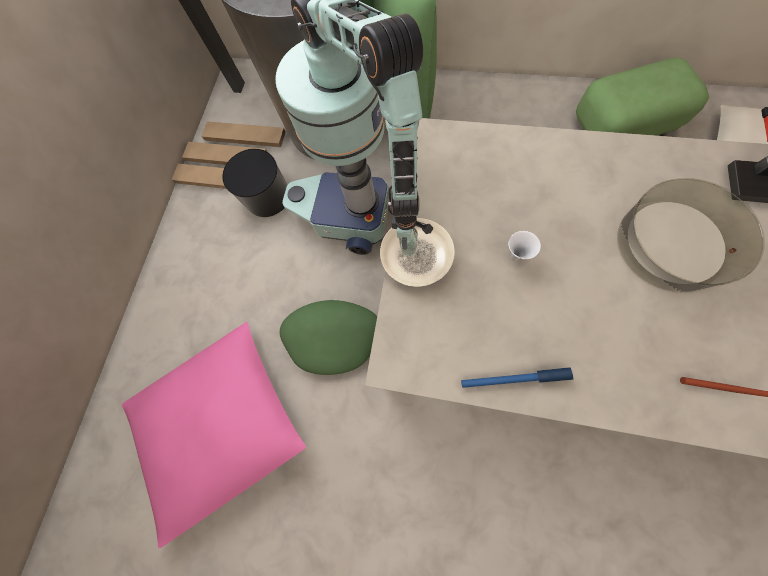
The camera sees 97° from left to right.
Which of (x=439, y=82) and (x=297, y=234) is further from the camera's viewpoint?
(x=439, y=82)

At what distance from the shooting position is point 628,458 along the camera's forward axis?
159.8 centimetres

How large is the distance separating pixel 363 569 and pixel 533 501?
0.849 metres

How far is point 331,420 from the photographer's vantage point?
5.769ft

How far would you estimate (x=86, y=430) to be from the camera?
1848 millimetres

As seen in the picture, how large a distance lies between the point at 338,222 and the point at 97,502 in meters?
1.907

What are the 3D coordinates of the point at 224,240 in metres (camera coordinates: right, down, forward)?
(-1.005, -0.299, 2.126)

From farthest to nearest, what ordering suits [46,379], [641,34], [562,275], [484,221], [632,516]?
[641,34], [46,379], [632,516], [484,221], [562,275]

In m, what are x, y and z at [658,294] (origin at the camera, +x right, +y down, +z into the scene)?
(0.995, 0.024, 1.224)

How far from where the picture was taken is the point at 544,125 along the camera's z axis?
2.181 meters

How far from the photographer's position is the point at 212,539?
1643mm

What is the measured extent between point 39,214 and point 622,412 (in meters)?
2.502

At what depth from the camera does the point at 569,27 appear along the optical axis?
199.1 cm

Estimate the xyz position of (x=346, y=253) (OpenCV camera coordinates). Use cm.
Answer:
(-22.6, -20.8, 203.1)

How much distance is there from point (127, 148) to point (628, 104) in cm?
279.5

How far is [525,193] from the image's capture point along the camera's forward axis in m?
1.386

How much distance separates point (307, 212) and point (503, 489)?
1.714 meters

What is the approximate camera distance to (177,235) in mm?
2165

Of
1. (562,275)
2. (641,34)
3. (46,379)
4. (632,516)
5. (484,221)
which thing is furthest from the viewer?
(641,34)

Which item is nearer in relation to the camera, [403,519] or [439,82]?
[403,519]

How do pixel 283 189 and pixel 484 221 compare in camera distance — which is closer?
pixel 484 221

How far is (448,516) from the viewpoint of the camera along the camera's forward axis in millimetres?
1590

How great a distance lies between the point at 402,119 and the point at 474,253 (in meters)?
0.714
